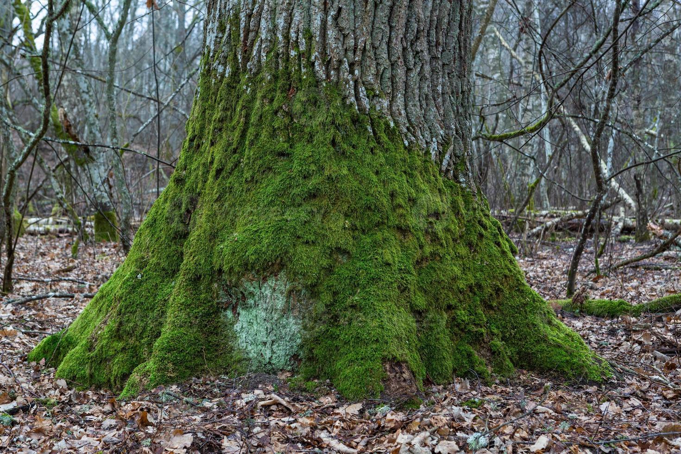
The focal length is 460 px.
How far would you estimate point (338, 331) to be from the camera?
279 cm

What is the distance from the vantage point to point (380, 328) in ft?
8.87

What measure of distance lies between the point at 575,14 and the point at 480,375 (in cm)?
769

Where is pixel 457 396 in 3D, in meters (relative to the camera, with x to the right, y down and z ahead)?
(0.68, 0.98, 2.70)

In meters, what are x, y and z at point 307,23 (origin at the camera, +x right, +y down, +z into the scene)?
(-0.22, -1.39, 3.18)

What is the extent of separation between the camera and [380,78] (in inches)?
127

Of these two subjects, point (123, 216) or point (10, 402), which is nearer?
point (10, 402)

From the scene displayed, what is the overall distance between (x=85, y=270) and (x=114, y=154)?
6.41 feet

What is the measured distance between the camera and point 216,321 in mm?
2992

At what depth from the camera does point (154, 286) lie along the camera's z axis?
3.20 meters

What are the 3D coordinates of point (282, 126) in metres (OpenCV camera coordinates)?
(-0.40, -0.68, 3.17)

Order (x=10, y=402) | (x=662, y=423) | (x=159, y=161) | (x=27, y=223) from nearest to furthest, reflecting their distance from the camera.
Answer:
(x=662, y=423) < (x=10, y=402) < (x=159, y=161) < (x=27, y=223)

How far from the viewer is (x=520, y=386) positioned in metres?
2.89

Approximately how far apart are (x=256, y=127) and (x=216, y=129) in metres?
0.35

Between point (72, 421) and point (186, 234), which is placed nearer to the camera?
point (72, 421)

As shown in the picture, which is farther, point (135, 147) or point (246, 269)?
point (135, 147)

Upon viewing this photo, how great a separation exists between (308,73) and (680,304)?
3.87m

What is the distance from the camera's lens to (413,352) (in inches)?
109

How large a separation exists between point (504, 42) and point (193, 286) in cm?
1004

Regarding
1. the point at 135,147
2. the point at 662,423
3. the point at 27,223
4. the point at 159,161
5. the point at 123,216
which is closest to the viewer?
the point at 662,423

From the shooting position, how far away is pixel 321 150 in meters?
3.09

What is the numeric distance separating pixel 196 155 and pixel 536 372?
282 centimetres

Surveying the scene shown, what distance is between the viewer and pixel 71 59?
9.66m
